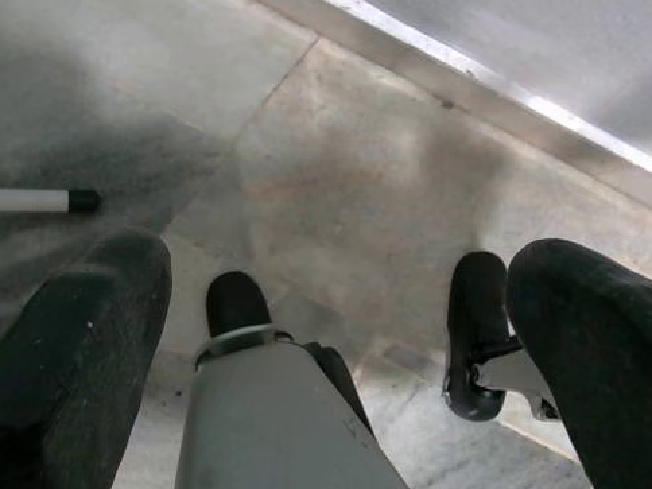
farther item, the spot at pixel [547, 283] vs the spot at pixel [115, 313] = the spot at pixel [547, 283]
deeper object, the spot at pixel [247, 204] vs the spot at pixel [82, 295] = the spot at pixel [247, 204]
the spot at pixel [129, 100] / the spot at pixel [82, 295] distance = 58.4 centimetres
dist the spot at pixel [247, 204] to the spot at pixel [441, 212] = 22.3 centimetres
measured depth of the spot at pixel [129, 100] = 59.6 centimetres
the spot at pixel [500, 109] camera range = 63.0 centimetres
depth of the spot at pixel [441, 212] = 63.5 centimetres
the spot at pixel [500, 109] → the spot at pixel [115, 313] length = 62.7 centimetres
